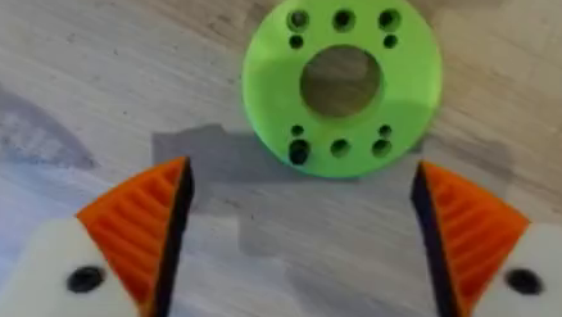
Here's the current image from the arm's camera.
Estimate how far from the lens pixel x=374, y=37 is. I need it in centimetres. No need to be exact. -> Its depth is about 20 centimetres.
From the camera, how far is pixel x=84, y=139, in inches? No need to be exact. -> Pixel x=84, y=139 sits about 9 inches away.
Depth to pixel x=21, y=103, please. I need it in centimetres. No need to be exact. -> 23 centimetres or so.
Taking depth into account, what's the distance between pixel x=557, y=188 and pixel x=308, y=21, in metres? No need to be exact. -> Looks like 0.16 metres.
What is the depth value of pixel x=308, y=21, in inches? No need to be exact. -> Depth: 8 inches.
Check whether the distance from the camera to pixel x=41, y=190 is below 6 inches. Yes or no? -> No
